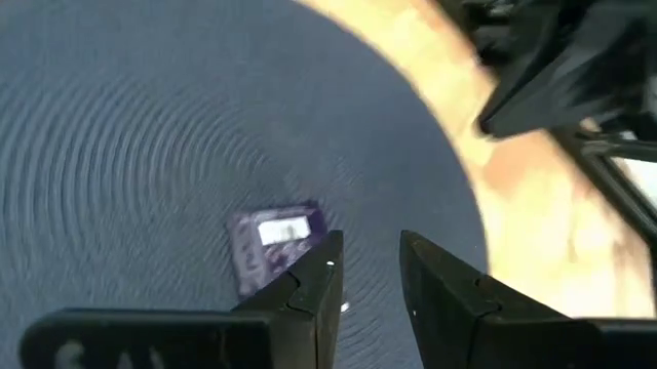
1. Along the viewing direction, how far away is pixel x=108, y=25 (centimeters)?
21.3 cm
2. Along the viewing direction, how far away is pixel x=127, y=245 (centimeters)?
17.1 cm
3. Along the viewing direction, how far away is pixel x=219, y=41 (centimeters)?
25.5 cm
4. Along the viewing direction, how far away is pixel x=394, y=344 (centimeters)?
23.0 cm
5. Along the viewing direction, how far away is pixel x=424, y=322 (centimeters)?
8.0 cm
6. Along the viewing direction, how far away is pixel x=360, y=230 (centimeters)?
25.4 cm
